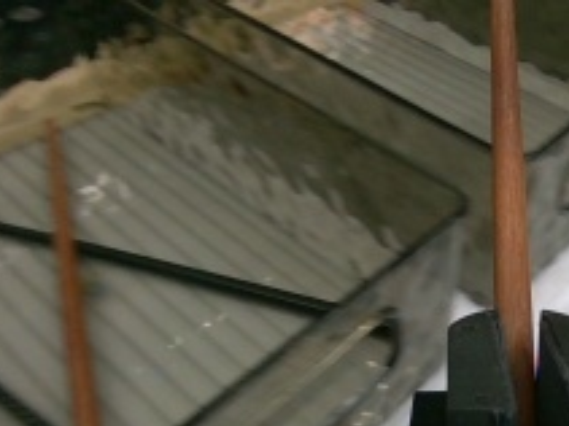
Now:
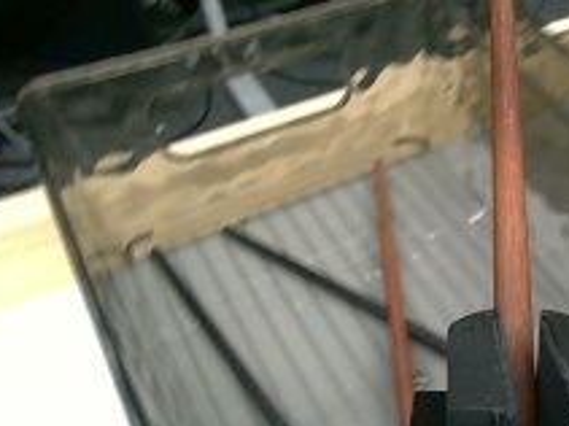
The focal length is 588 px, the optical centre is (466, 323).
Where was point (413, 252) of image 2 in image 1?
[91, 191]
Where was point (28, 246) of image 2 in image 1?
out of view
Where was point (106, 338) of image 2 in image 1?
out of view
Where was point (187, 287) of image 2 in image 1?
out of view
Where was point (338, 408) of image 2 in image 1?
[11, 326]
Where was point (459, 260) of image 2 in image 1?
[137, 190]
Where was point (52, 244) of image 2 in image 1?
out of view
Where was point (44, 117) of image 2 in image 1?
out of view
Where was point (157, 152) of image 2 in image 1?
out of view
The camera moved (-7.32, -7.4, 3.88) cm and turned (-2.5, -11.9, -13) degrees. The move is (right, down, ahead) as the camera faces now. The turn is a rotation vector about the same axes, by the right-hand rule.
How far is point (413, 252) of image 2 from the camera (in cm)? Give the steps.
In image 1: (91, 191)
Lens distortion: small
Corrected for the turn = (91, 191) rotated by (2.5, 11.9, 13) degrees = (277, 116)
Shift in x = 277 - 413 = -136 px
Pixels from centre = 277 - 466 = -189 px
Depth = (focal length · move right - pixels from centre · move ahead) / shift = (588 · (-7.32) - (-189) · 3.88) / (-136) = (-4304.16 - (-733.32)) / (-136) = -3570.84 / (-136) = 26.3 cm
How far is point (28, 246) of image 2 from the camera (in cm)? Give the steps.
In image 1: out of view, so can't triangulate
Estimated depth ≈ 25.7 cm
